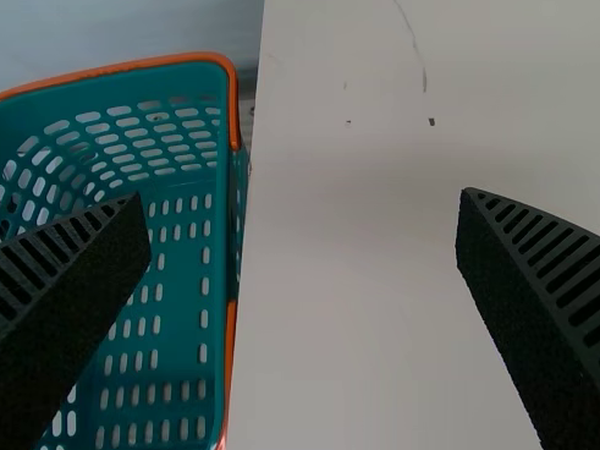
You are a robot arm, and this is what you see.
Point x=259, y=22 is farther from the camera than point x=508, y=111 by 0.28 m.
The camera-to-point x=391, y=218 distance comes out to 0.30 m.
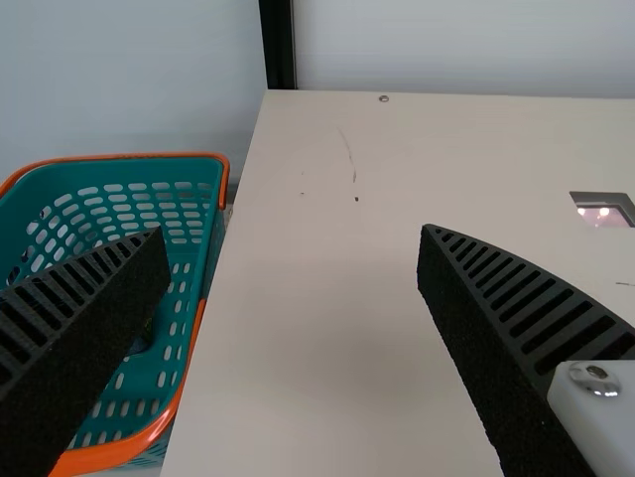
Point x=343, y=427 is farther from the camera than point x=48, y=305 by 0.18 m.
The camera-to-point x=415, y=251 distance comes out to 0.36 m.
